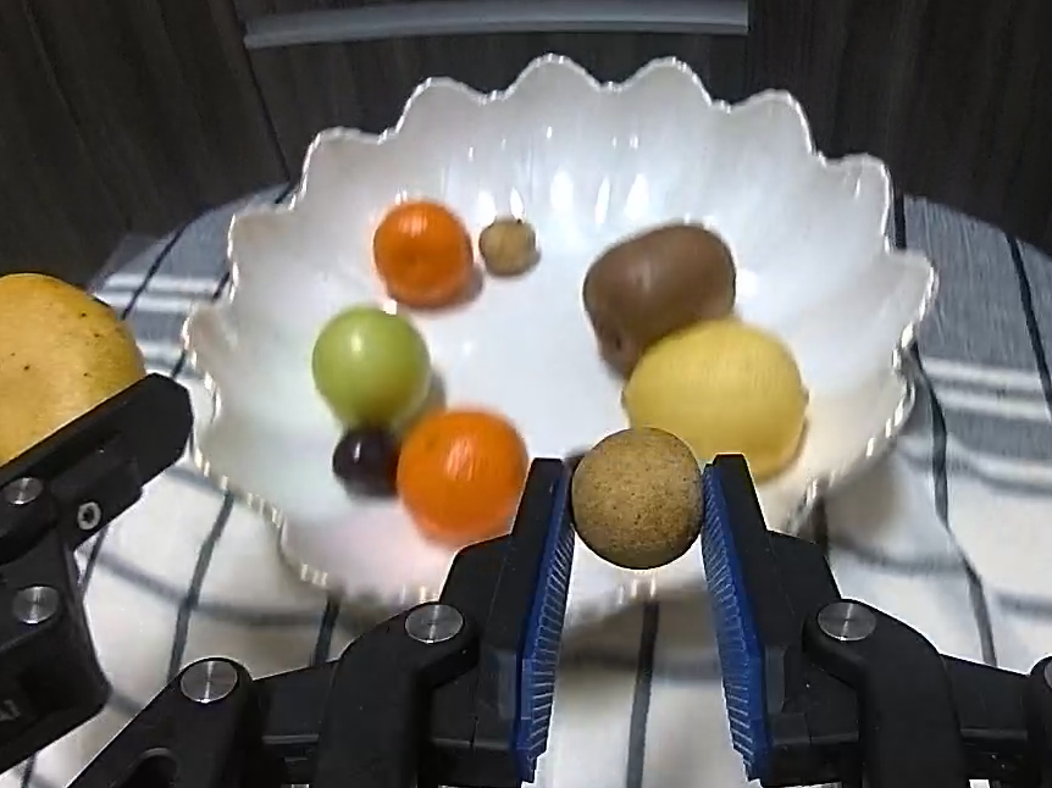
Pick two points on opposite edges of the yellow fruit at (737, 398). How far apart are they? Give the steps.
True size ~ 5.9 cm
Opposite edges: (645, 351), (802, 431)
Size in pixels = sqrt((802 - 645)**2 + (431 - 351)**2) = 176 px
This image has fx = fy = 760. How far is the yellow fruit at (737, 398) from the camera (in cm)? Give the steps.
Depth = focal length * true size / size in pixels = 760 * 5.9 / 176 = 25.5 cm
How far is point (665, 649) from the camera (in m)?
0.232
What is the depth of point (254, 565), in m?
0.253
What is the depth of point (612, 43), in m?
0.751
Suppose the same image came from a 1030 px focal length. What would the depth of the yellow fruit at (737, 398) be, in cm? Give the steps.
Depth = focal length * true size / size in pixels = 1030 * 5.9 / 176 = 34.5 cm
